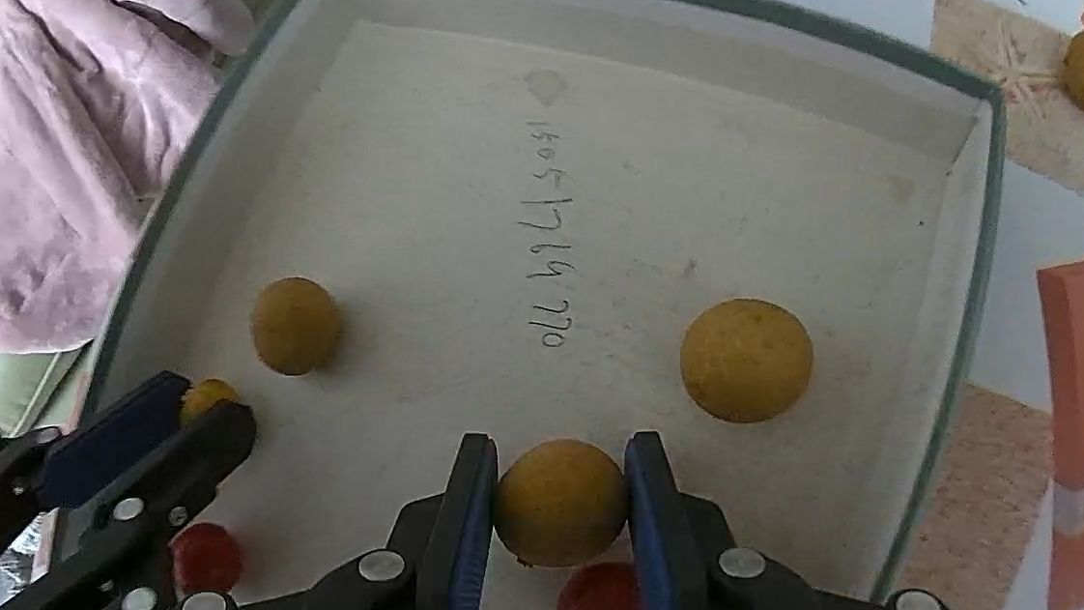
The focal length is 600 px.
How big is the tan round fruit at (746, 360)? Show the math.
True size ≈ 2.5 cm
Edges: (746, 299), (746, 422)
Size in pixels = 422 − 299 = 123 px
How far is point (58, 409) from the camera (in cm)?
47.0
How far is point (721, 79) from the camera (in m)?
0.15
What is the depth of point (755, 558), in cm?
7.7
